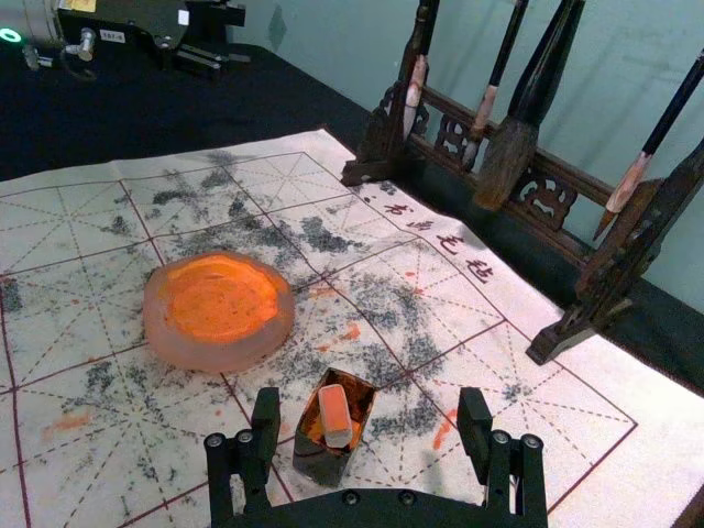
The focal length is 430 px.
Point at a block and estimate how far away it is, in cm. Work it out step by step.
Location: (334, 415)
Edge pixels: (320, 419), (349, 414)
Apparent size = √((349 − 320)² + (419 − 414)²) = 29 px
Actual size ≈ 1.1 cm
Depth = focal length × actual size ÷ apparent size = 430 × 1.1 ÷ 29 = 16.3 cm
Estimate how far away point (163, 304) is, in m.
0.269
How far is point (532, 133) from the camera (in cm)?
29.0
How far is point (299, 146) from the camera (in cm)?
50.5
